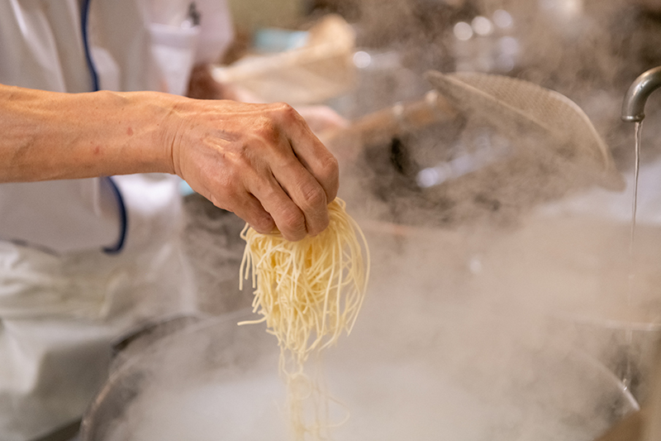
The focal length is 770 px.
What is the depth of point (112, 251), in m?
0.913
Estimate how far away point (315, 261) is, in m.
0.731
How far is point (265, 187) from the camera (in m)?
0.597
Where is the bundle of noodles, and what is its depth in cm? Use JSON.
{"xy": [307, 299], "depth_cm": 74.1}
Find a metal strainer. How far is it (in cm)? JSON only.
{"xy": [532, 119], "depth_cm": 70.0}
